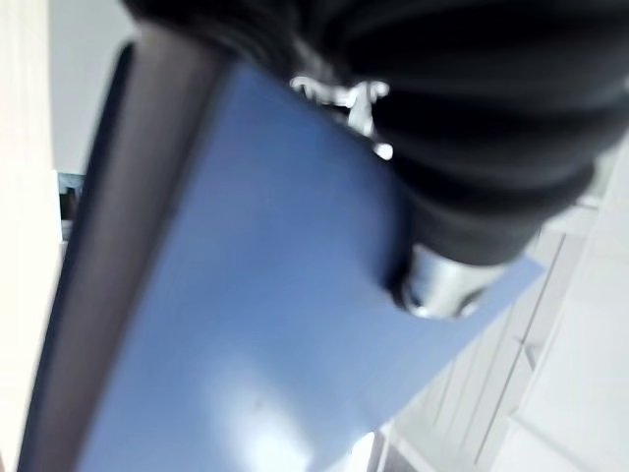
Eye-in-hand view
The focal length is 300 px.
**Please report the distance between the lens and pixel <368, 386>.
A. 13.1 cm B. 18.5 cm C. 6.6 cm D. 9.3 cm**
A. 13.1 cm

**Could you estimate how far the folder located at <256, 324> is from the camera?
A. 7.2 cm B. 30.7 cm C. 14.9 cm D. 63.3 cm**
A. 7.2 cm

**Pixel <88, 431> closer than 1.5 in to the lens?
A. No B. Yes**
A. No

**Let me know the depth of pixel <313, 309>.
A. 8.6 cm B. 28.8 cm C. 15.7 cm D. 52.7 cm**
A. 8.6 cm

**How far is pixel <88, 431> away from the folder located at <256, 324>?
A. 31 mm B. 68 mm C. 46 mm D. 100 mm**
C. 46 mm

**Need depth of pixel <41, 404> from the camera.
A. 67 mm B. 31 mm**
A. 67 mm

